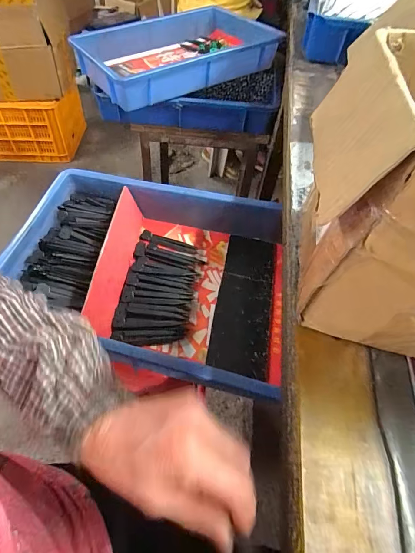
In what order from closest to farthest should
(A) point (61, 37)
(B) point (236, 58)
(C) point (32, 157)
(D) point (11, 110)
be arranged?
(B) point (236, 58) → (A) point (61, 37) → (D) point (11, 110) → (C) point (32, 157)

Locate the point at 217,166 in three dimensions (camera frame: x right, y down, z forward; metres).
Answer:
(0.024, -0.496, 1.409)

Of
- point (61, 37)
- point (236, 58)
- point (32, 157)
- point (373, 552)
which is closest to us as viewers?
point (373, 552)

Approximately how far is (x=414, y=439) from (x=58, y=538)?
0.975ft

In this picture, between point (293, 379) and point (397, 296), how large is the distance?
101 mm

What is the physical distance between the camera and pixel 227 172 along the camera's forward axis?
1410 millimetres

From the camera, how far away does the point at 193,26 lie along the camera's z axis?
33.53 inches

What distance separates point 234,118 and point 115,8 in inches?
84.15

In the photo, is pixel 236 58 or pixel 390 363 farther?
pixel 236 58

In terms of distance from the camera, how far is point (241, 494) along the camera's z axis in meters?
0.216

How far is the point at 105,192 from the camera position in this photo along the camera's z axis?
537 millimetres

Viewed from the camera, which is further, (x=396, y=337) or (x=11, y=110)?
(x=11, y=110)

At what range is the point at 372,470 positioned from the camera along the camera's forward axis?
248mm

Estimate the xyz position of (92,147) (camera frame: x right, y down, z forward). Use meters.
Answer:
(-0.598, -0.669, 1.543)

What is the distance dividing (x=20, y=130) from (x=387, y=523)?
164.7cm

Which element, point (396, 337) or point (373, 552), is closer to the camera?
point (373, 552)

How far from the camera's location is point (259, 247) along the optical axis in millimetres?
563

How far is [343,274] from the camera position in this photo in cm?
23.7

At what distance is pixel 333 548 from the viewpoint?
0.220 meters

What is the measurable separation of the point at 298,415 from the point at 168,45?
98.9cm

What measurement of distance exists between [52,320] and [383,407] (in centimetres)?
27.2

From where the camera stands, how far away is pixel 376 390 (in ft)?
0.918

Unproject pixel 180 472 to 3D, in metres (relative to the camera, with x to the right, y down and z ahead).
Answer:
(-0.020, 0.113, 0.208)
